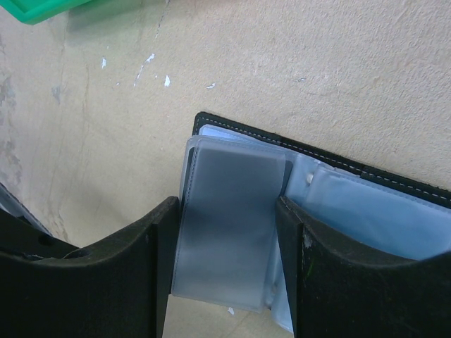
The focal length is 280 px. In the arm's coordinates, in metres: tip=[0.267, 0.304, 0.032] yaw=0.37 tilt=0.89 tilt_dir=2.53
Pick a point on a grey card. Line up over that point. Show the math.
Grey card: at (229, 218)
Going straight down, the gripper lands at: (228, 202)
Error right in the picture ~ 0.005 m
Error up in the picture ~ -0.007 m
Picture right, in the arm's axes = (cos(yaw), sin(yaw)) = (cos(0.37), sin(0.37)) = (0.932, 0.362)
Picture up, in the arm's axes = (-sin(yaw), cos(yaw)) = (-0.362, 0.932)
Move = error right * picture right + error up * picture up = 0.005 * (0.932, 0.362) + (-0.007) * (-0.362, 0.932) = (0.007, -0.005) m
Target = tip + move = (0.267, 0.304) + (0.007, -0.005) = (0.274, 0.299) m
Distance to move = sqrt(0.007**2 + (-0.005)**2) = 0.009 m
Lined up to begin with (within 0.02 m)? 0.009 < 0.02, so yes
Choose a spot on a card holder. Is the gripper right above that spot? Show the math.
Card holder: at (373, 208)
Going straight down, the gripper lands at: (228, 202)
Error right in the picture ~ 0.070 m
Error up in the picture ~ 0.006 m, ignoring height (the point only appears below the landing spot because of the viewpoint)
Picture right, in the arm's axes = (cos(yaw), sin(yaw)) = (cos(0.37), sin(0.37)) = (0.932, 0.362)
Picture up, in the arm's axes = (-sin(yaw), cos(yaw)) = (-0.362, 0.932)
Move = error right * picture right + error up * picture up = 0.070 * (0.932, 0.362) + 0.006 * (-0.362, 0.932) = (0.063, 0.031) m
Target = tip + move = (0.267, 0.304) + (0.063, 0.031) = (0.330, 0.335) m
Distance to move = sqrt(0.063**2 + 0.031**2) = 0.070 m
Lined up (within 0.02 m)? 0.070 >= 0.02, so no
